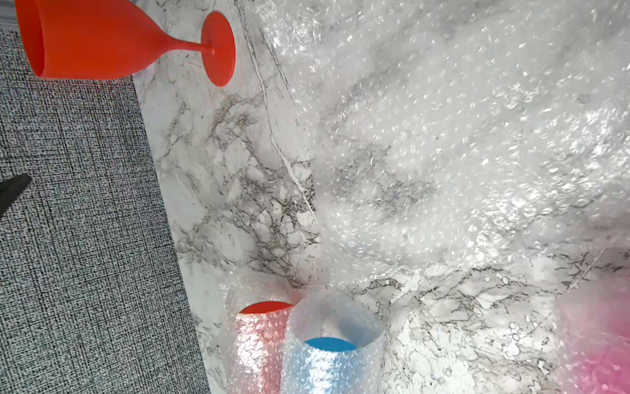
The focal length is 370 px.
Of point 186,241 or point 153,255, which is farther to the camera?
point 153,255

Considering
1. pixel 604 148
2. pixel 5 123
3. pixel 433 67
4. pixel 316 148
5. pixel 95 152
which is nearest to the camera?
pixel 604 148

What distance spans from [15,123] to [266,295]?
18.84 inches

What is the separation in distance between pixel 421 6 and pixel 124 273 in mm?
654

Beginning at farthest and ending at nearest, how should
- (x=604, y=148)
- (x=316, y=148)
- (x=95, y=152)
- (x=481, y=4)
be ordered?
(x=95, y=152) → (x=316, y=148) → (x=481, y=4) → (x=604, y=148)

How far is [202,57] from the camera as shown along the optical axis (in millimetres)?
522

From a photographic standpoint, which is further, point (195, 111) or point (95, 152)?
point (95, 152)

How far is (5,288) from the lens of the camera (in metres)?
0.633

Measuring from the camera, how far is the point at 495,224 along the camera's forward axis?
24.5 centimetres

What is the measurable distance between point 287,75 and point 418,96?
0.531ft

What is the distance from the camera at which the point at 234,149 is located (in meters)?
0.503

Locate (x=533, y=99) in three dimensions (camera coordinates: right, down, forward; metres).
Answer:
(0.137, -0.057, 0.217)

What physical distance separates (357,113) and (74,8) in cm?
24.4

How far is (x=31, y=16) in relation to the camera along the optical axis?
1.310 feet

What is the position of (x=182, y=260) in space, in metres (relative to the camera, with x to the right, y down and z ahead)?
(-0.219, 0.105, 0.690)

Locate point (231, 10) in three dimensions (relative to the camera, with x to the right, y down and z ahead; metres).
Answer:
(-0.085, -0.189, 0.459)

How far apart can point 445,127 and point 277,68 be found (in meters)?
0.207

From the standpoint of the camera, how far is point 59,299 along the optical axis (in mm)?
664

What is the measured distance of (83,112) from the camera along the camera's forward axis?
0.719 meters

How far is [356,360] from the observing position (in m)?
0.307

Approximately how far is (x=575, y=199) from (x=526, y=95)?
68 mm

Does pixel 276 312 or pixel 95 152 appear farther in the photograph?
pixel 95 152

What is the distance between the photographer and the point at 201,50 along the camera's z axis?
474 mm
